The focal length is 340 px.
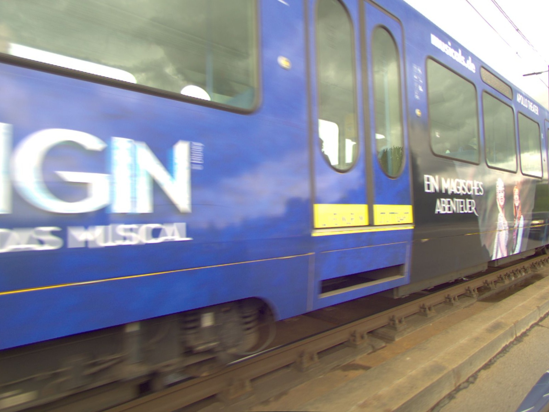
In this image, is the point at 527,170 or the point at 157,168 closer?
the point at 157,168

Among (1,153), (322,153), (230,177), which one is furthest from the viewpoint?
(322,153)

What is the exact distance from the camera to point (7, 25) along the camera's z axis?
1.37 m

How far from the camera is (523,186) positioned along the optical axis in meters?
5.66

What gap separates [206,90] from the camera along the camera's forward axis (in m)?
1.94

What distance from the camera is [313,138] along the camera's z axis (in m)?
2.50

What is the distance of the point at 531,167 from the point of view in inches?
273

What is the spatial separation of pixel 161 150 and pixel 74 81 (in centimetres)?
49

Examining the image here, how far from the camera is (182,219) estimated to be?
1.83 metres

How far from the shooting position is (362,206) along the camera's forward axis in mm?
2861

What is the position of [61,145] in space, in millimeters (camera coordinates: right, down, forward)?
(-964, -266, 1567)

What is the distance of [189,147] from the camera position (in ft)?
6.26

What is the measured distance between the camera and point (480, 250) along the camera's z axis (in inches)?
179

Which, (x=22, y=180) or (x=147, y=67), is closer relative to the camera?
(x=22, y=180)

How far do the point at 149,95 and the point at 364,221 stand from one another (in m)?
1.92

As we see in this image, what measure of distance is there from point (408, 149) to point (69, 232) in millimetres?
2972

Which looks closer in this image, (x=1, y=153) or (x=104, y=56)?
(x=1, y=153)

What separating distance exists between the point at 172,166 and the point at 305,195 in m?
1.04

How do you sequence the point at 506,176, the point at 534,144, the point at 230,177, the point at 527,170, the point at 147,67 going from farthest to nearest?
the point at 534,144 > the point at 527,170 > the point at 506,176 > the point at 230,177 > the point at 147,67

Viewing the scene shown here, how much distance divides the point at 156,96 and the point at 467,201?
3.89 metres

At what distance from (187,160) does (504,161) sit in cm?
610

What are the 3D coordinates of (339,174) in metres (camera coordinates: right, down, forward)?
(0.53, -0.24, 2.76)

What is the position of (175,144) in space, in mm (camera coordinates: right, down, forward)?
(-538, -323, 1875)
